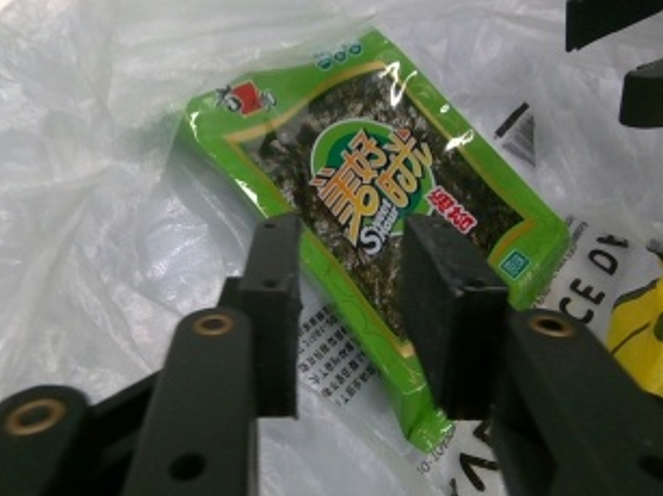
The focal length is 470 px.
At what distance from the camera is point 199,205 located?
16.7 centimetres

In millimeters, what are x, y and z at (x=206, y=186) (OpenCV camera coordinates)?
(-46, -23, 170)

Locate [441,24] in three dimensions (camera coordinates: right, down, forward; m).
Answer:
(0.059, -0.120, 0.255)

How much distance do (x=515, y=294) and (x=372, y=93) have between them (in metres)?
0.096

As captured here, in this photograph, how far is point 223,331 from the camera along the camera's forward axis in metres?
0.071

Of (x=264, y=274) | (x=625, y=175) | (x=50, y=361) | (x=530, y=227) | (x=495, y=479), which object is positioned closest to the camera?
(x=264, y=274)

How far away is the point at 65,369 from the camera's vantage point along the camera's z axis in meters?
0.133

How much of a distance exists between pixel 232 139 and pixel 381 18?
0.438 feet

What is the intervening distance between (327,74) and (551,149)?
12.6 centimetres

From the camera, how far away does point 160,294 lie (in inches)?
5.88

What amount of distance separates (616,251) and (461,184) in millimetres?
90

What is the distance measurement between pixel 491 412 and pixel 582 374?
0.024 m

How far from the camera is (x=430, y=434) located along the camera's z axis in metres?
0.143

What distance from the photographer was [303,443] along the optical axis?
14.3 cm

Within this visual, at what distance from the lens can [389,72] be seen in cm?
19.9

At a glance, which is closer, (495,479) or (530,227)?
(495,479)

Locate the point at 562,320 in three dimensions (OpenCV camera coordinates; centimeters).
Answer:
(3.6, 1.1, 7.5)

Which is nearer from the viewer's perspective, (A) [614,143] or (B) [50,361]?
(B) [50,361]

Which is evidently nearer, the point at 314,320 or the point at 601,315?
the point at 314,320

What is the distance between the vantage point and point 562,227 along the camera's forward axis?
191 mm

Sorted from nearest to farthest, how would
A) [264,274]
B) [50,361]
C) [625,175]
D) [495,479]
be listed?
[264,274] < [50,361] < [495,479] < [625,175]

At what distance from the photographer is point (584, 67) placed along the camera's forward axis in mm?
277

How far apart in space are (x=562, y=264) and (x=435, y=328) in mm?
148
